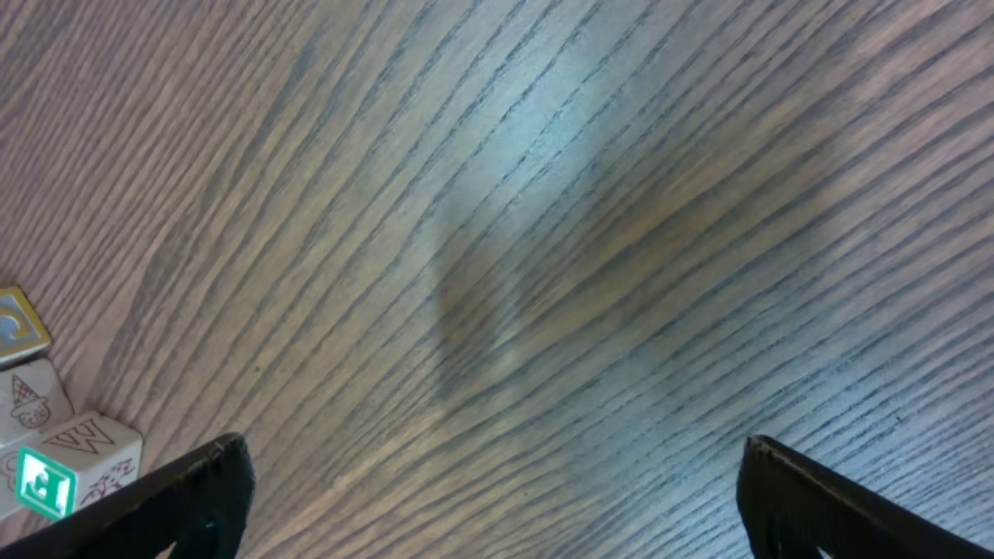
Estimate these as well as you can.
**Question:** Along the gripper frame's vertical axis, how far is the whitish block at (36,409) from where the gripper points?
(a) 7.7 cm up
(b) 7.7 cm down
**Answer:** (b) 7.7 cm down

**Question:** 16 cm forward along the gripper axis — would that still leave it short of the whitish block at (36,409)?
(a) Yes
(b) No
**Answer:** (b) No

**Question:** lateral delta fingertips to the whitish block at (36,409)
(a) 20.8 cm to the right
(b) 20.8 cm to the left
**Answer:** (b) 20.8 cm to the left

